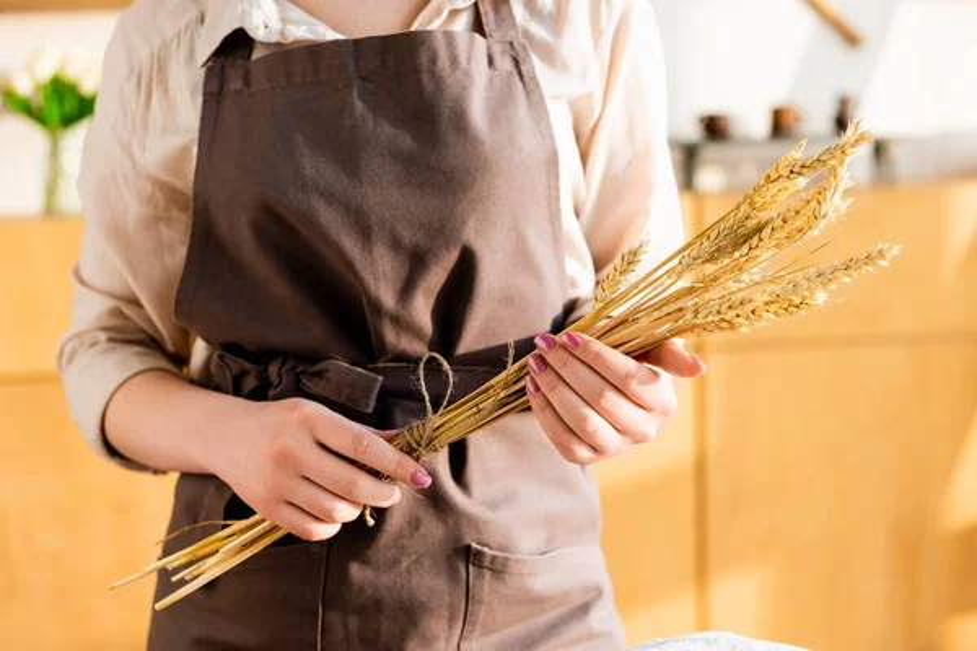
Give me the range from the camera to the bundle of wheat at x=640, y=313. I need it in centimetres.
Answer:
126.0
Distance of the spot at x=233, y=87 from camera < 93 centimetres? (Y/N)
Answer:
N
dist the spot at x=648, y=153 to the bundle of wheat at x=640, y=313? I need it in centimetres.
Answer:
27.9
